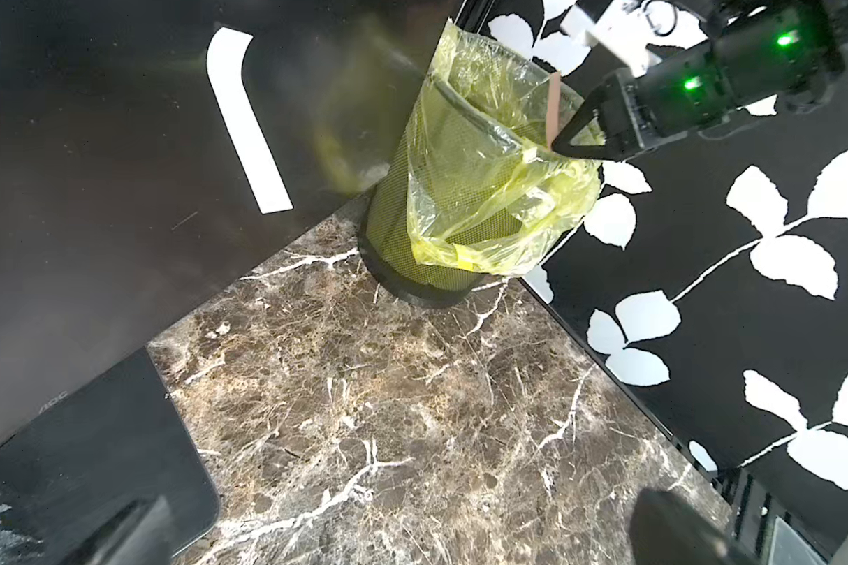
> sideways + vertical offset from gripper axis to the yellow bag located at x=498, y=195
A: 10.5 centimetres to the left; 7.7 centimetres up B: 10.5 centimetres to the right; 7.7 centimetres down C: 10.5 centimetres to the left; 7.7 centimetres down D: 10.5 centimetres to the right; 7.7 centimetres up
B
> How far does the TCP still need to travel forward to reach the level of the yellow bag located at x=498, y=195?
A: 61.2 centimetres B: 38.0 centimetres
B
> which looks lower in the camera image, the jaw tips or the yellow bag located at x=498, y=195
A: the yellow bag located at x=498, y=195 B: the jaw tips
B
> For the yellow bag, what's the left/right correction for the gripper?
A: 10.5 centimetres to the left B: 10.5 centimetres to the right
B
